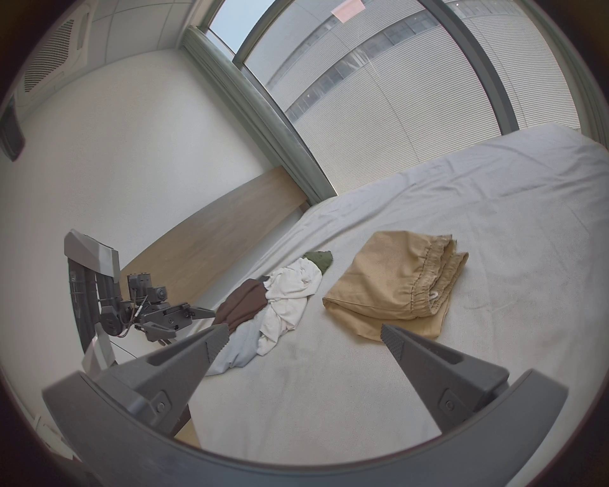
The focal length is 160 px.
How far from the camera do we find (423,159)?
0.861 metres

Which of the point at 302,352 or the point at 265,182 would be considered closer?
the point at 302,352

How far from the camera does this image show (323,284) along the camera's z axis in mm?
453

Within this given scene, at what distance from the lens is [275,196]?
4.165ft

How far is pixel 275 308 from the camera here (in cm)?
42.6

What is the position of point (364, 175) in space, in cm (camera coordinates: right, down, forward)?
(47.1, -53.5, 117.9)

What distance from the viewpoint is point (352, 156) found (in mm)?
1144

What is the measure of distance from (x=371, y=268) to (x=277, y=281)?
337mm

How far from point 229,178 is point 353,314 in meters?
1.243

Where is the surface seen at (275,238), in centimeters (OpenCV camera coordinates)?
(-21.8, -4.2, 127.0)

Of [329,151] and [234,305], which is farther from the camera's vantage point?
[329,151]

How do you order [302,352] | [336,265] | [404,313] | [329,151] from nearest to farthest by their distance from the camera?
1. [404,313]
2. [302,352]
3. [336,265]
4. [329,151]

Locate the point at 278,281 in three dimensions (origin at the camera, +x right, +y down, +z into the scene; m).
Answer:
(-0.086, 0.127, 0.553)

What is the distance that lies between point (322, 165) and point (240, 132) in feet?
2.634

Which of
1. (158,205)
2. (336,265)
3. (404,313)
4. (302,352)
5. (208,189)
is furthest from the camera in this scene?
(208,189)

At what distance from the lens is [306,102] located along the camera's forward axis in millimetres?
1059

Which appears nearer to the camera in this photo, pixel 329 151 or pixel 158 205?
pixel 158 205

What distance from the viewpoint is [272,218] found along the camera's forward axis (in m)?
1.210

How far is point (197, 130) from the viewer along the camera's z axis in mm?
986

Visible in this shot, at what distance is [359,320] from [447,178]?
63.1 cm

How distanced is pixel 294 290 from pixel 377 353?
27.4 centimetres

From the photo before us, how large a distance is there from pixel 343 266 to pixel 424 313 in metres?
0.293

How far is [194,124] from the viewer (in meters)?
0.970
